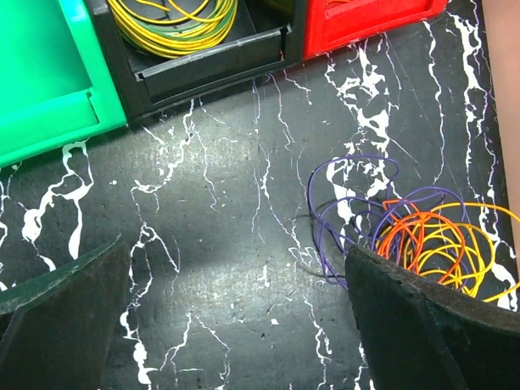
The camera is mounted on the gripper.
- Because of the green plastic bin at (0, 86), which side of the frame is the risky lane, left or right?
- Left
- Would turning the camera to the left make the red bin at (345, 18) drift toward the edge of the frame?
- Yes
